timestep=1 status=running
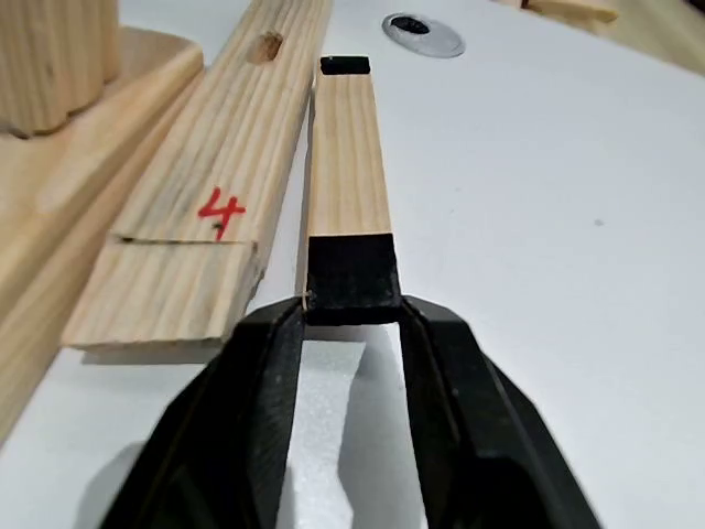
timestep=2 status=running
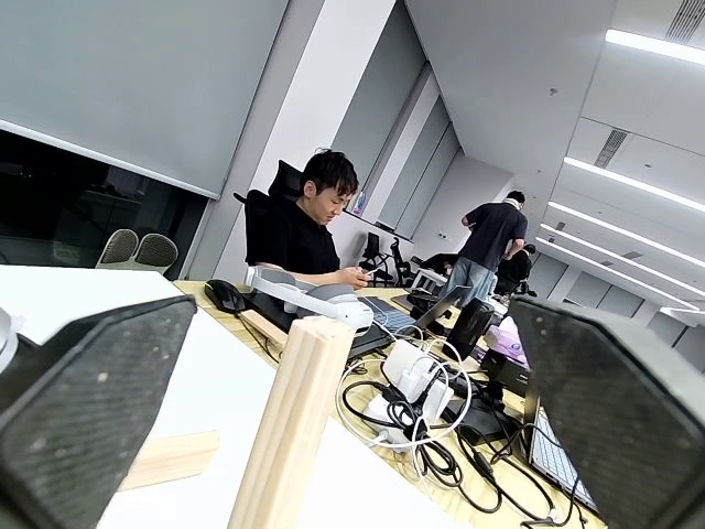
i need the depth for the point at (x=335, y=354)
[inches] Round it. roughly 6 inches
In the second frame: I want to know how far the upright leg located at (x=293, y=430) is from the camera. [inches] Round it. roughly 5 inches
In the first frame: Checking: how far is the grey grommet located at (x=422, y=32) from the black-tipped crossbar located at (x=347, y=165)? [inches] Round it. roughly 7 inches
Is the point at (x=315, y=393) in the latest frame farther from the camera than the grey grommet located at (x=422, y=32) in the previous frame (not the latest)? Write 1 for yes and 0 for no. 0
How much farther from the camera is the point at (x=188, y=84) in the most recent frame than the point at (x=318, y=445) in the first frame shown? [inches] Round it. 51 inches
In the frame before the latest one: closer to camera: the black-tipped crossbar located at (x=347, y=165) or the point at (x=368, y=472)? the point at (x=368, y=472)
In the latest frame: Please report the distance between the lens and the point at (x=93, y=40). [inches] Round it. roughly 43 inches
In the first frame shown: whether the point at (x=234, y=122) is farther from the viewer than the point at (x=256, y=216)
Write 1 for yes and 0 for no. 1
